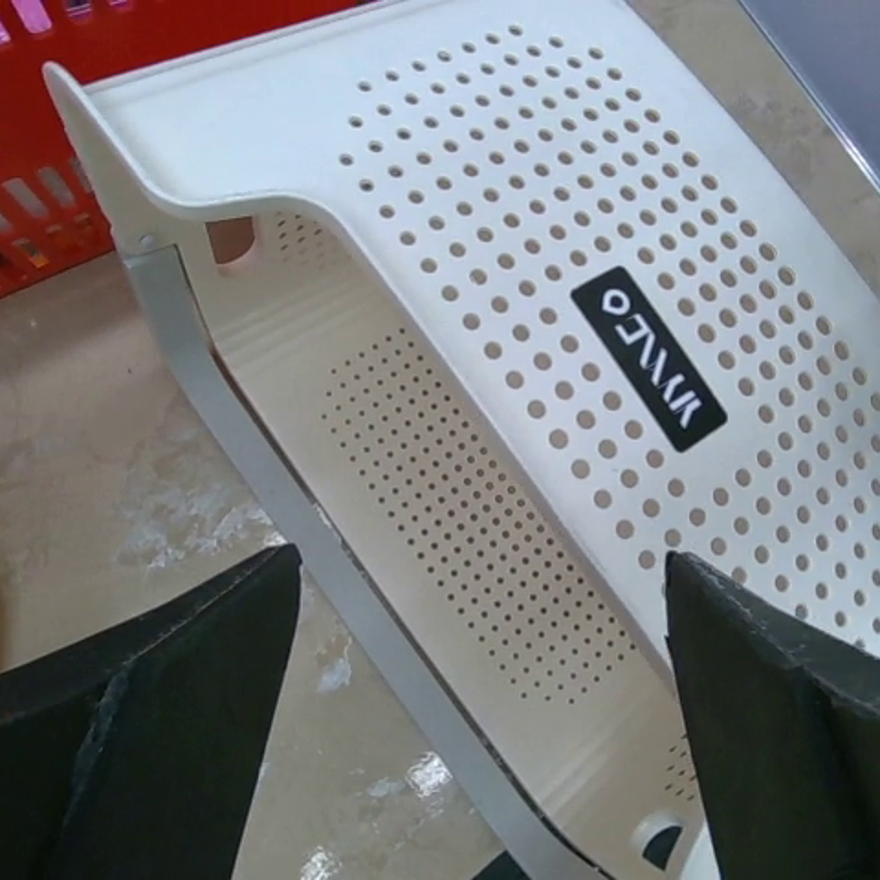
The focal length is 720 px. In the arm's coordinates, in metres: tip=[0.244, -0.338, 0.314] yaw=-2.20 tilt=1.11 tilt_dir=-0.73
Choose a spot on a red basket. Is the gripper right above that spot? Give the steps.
Red basket: pixel (13, 219)
Spot straight below the gripper: (405, 611)
Error right in the picture ≈ -0.207 m
Error up in the picture ≈ 0.187 m
Picture right, in the arm's axes = (cos(yaw), sin(yaw)) = (cos(-2.20), sin(-2.20)) = (-0.589, -0.808)
Picture up, in the arm's axes = (-sin(yaw), cos(yaw)) = (0.808, -0.589)
Move = error right × picture right + error up × picture up = -0.207 × (-0.589, -0.808) + 0.187 × (0.808, -0.589) = (0.273, 0.057) m
New position = tip + move = (0.244, -0.338) + (0.273, 0.057) = (0.517, -0.281) m
Distance to move = √(0.273² + 0.057²) = 0.279 m
Lined up (within 0.02 m)? 0.279 ≥ 0.02, so no
